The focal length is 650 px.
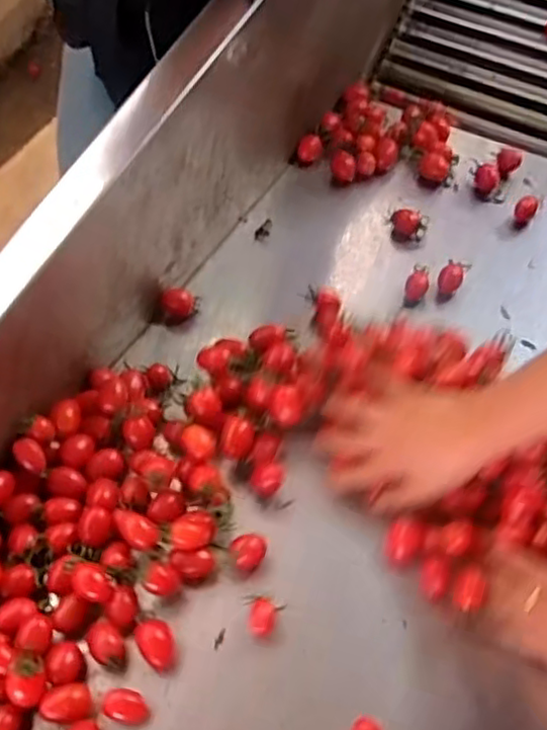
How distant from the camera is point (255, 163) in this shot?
31.30 inches

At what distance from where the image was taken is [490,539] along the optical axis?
1.719 ft

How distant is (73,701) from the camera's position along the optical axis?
0.45 metres

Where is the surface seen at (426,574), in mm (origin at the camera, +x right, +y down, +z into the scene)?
(131, 183, 527)

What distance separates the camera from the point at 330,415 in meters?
0.61

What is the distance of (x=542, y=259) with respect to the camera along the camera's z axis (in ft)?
2.54

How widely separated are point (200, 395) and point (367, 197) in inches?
14.94

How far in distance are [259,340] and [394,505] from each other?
0.738ft

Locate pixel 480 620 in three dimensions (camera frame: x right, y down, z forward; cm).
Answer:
(16.9, 20.9, 49.0)

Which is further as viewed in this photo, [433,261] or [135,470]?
[433,261]

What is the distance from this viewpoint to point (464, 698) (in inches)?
18.57

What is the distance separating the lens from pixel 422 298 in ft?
2.43

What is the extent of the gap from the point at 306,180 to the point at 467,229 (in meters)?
0.21

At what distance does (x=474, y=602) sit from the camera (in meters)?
0.49

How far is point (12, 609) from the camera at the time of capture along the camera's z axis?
499mm

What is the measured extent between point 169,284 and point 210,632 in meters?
0.37

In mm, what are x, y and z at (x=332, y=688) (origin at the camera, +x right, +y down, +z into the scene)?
(48, 265, 484)

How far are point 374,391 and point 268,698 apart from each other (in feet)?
0.92

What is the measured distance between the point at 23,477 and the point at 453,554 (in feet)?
1.25
